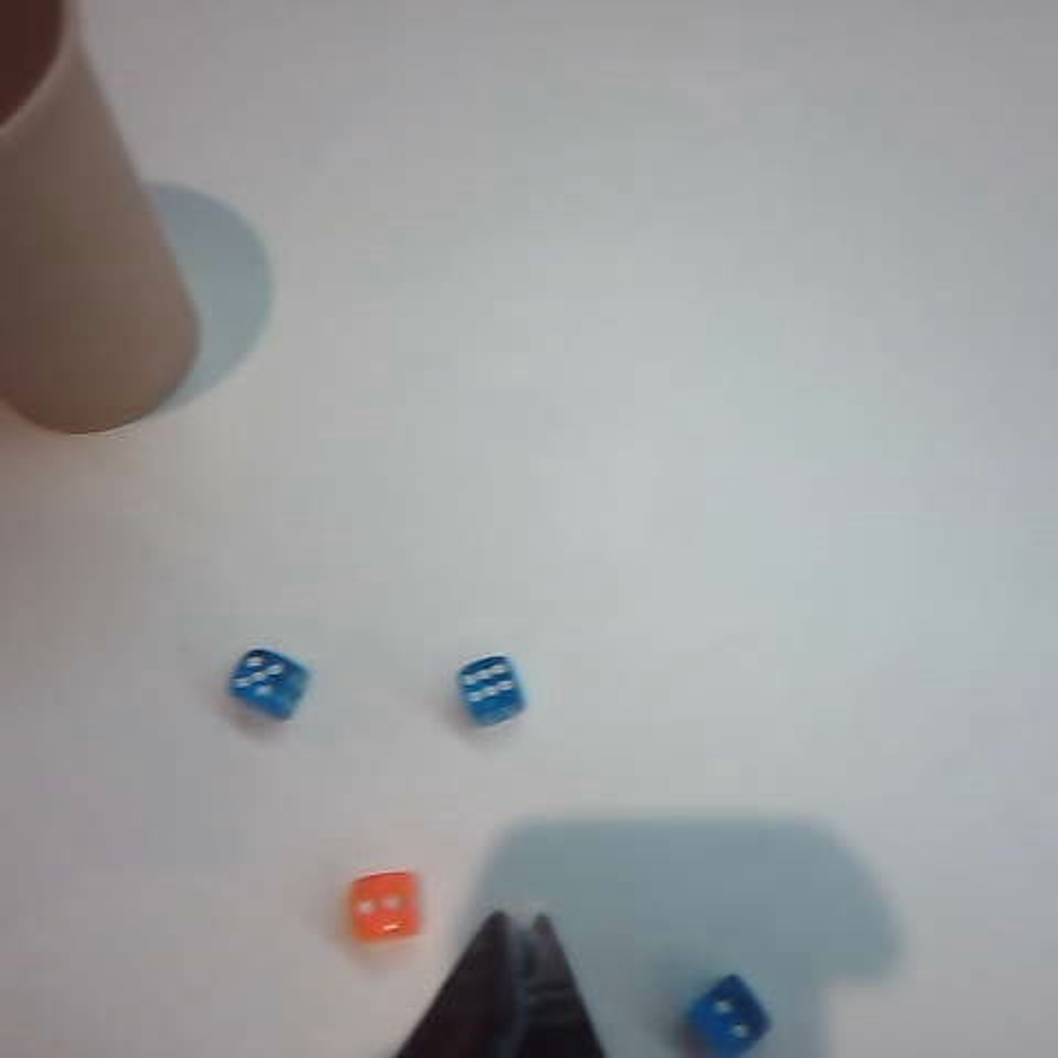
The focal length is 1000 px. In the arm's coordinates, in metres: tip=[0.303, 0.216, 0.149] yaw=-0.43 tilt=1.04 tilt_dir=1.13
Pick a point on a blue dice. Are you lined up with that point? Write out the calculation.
Blue dice: pixel (270, 682)
Spot straight below the gripper: (558, 992)
Error right in the picture ≈ -0.064 m
Error up in the picture ≈ 0.058 m
Picture right, in the arm's axes = (cos(yaw), sin(yaw)) = (cos(-0.43), sin(-0.43)) = (0.909, -0.417)
Picture up, in the arm's axes = (-sin(yaw), cos(yaw)) = (0.417, 0.909)
Move = error right × picture right + error up × picture up = -0.064 × (0.909, -0.417) + 0.058 × (0.417, 0.909) = (-0.034, 0.079) m
Goal = tip + move = (0.303, 0.216) + (-0.034, 0.079) = (0.269, 0.295) m
Length of the move = √((-0.034)² + 0.079²) = 0.086 m
Lined up (within 0.02 m)? 0.086 ≥ 0.02, so no
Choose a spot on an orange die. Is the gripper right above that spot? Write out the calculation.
Orange die: pixel (382, 904)
Spot straight below the gripper: (558, 992)
Error right in the picture ≈ -0.035 m
Error up in the picture ≈ 0.014 m
Picture right, in the arm's axes = (cos(yaw), sin(yaw)) = (cos(-0.43), sin(-0.43)) = (0.909, -0.417)
Picture up, in the arm's axes = (-sin(yaw), cos(yaw)) = (0.417, 0.909)
Move = error right × picture right + error up × picture up = -0.035 × (0.909, -0.417) + 0.014 × (0.417, 0.909) = (-0.026, 0.027) m
Goal = tip + move = (0.303, 0.216) + (-0.026, 0.027) = (0.277, 0.243) m
Length of the move = √((-0.026)² + 0.027²) = 0.037 m
Lined up (within 0.02 m)? 0.037 ≥ 0.02, so no
